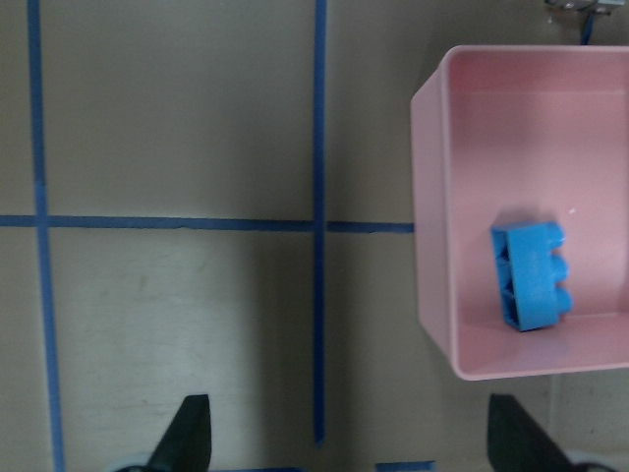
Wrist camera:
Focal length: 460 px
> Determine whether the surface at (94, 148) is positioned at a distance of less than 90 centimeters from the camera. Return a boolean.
True
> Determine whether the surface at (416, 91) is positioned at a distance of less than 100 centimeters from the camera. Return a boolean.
True
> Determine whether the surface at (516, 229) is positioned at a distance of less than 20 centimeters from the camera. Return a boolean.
False
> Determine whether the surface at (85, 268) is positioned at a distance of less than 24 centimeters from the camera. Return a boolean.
False
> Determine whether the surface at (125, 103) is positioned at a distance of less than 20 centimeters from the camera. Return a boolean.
False
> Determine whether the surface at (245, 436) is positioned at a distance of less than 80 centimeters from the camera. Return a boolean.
True
